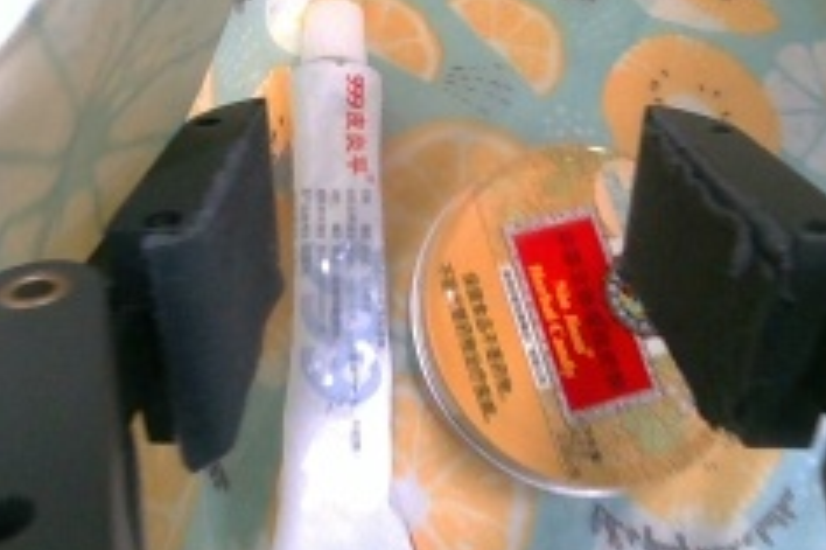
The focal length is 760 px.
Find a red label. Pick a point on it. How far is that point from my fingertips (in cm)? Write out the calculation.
Where the fingertips would meet: pixel (435, 201), depth ≈ 10.8 cm
Red label: pixel (554, 324), depth ≈ 14.7 cm
Ahead = object depth - fingertip depth = 14.7 - 10.8 = 3.9 cm
Right of the fingertips ≈ 2.5 cm
Down from the fingertips ≈ 2.2 cm
Distance = √(ahead² + right² + down²) = √(3.9² + 2.5² + 2.2²) = 5.1 cm
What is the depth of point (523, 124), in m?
0.187
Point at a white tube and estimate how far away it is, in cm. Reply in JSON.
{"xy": [337, 341], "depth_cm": 14.5}
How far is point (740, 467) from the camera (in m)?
0.167
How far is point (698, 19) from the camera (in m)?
0.206
